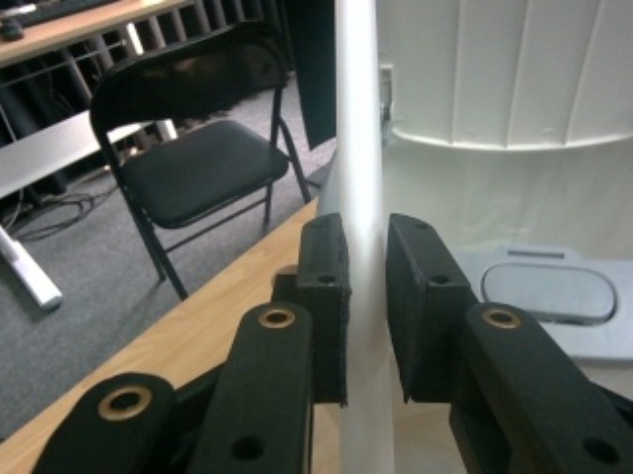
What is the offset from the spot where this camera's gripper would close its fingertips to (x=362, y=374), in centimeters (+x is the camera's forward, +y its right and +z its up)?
(-1.5, -0.1, -2.4)

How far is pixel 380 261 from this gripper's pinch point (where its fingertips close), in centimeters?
1.3

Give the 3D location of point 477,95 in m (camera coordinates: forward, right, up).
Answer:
(0.247, 0.093, 0.082)

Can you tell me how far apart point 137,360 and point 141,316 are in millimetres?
936

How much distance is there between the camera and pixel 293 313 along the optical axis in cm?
7.3

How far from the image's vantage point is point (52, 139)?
158.4 cm

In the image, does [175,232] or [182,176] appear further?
[175,232]

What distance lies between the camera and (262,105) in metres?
2.287

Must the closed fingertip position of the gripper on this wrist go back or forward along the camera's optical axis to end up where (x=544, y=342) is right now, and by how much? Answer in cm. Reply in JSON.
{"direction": "back", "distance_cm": 4.8}

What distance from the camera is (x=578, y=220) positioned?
0.293 m

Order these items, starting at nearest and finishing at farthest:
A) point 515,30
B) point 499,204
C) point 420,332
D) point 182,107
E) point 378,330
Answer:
1. point 420,332
2. point 378,330
3. point 515,30
4. point 499,204
5. point 182,107

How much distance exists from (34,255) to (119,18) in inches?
38.03

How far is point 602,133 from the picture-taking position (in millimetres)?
243

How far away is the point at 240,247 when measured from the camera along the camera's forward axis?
1.481 m

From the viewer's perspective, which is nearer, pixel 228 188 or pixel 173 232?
pixel 228 188

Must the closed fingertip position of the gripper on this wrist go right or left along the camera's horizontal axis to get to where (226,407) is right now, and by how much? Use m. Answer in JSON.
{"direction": "left", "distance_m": 0.023}

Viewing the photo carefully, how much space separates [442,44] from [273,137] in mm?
921

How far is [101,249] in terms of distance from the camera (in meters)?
1.604

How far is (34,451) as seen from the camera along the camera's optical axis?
0.399 metres

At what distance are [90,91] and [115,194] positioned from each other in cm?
43.1

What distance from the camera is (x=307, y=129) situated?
1.560 meters

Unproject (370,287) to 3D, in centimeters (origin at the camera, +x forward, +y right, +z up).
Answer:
(10.0, 1.3, -1.2)

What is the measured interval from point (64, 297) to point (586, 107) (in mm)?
1588

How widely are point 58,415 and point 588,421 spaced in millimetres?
495

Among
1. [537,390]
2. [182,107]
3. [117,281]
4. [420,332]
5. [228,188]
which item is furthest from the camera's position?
[117,281]

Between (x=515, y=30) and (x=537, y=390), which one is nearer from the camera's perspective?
(x=537, y=390)

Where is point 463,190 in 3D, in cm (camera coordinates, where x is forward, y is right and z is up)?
(29.8, 10.3, 3.2)
